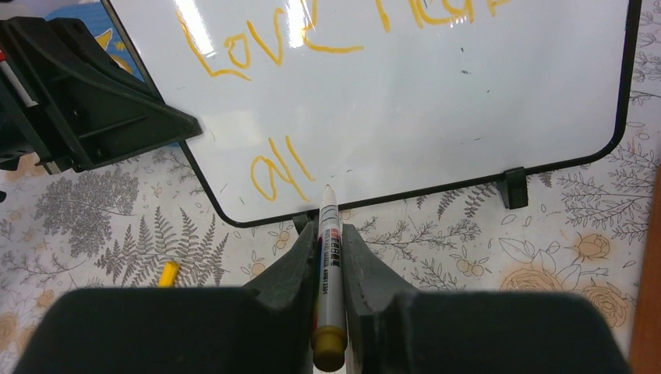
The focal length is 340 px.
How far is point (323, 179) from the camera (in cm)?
25.8
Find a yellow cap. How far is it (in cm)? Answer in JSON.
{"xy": [329, 335], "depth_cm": 8.5}
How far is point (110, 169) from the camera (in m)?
0.396
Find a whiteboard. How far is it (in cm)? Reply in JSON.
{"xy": [382, 97], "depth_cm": 22.0}
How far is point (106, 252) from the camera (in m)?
0.350
